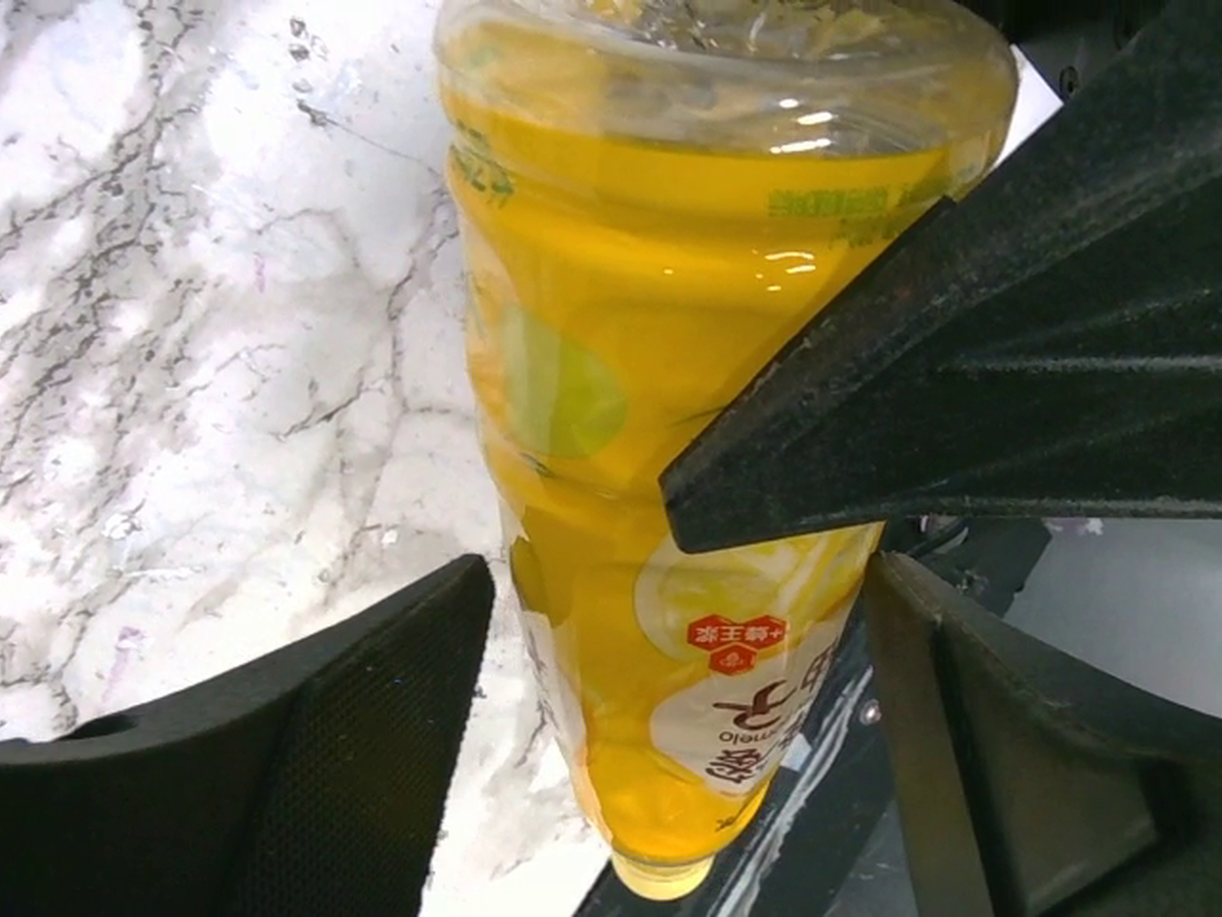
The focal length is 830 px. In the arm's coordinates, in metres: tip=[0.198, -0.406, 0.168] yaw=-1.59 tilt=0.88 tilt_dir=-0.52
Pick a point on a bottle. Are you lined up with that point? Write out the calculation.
Bottle: pixel (711, 144)
Where the gripper would land, going straight down: (675, 571)
Offset right in the picture ≈ -0.029 m (measured in the arm's xy plane; from this camera angle, the point appears right of the landing spot)
Offset up in the picture ≈ 0.056 m
Picture right, in the arm's axes = (cos(yaw), sin(yaw)) = (cos(-1.59), sin(-1.59)) = (-0.019, -1.000)
Picture up, in the arm's axes = (-sin(yaw), cos(yaw)) = (1.000, -0.019)
Move = offset right × picture right + offset up × picture up = -0.029 × (-0.019, -1.000) + 0.056 × (1.000, -0.019) = (0.057, 0.028) m
Target = tip + move = (0.198, -0.406) + (0.057, 0.028) = (0.255, -0.378) m
Length of the move = √(0.057² + 0.028²) = 0.064 m
Lined up (within 0.02 m)? 0.064 ≥ 0.02, so no
